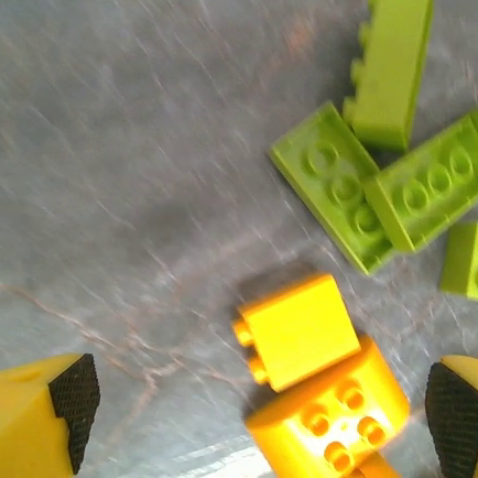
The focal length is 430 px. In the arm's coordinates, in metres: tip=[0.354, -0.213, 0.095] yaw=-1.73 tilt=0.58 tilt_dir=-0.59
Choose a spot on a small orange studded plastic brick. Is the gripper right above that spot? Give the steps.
Small orange studded plastic brick: pixel (300, 329)
Spot straight below the gripper: (211, 315)
Offset right in the image ≈ 0.031 m
Offset up in the image ≈ -0.004 m
Image right, in the arm's axes = (cos(yaw), sin(yaw)) = (cos(-1.73), sin(-1.73)) = (-0.159, -0.987)
Image up, in the arm's axes = (-sin(yaw), cos(yaw)) = (0.987, -0.159)
Move = offset right × image right + offset up × image up = 0.031 × (-0.159, -0.987) + (-0.004) × (0.987, -0.159) = (-0.009, -0.030) m
New position = tip + move = (0.354, -0.213) + (-0.009, -0.030) = (0.345, -0.243) m
Distance to move = √((-0.009)² + (-0.030)²) = 0.031 m
Lined up (within 0.02 m)? 0.031 ≥ 0.02, so no
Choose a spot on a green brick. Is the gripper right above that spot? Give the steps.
Green brick: pixel (322, 159)
Spot straight below the gripper: (211, 315)
Offset right in the image ≈ 0.044 m
Offset up in the image ≈ 0.062 m
Image right, in the arm's axes = (cos(yaw), sin(yaw)) = (cos(-1.73), sin(-1.73)) = (-0.159, -0.987)
Image up, in the arm's axes = (-sin(yaw), cos(yaw)) = (0.987, -0.159)
Move = offset right × image right + offset up × image up = 0.044 × (-0.159, -0.987) + 0.062 × (0.987, -0.159) = (0.054, -0.053) m
New position = tip + move = (0.354, -0.213) + (0.054, -0.053) = (0.408, -0.266) m
Distance to move = √(0.054² + (-0.053)²) = 0.076 m
Lined up (within 0.02 m)? 0.076 ≥ 0.02, so no
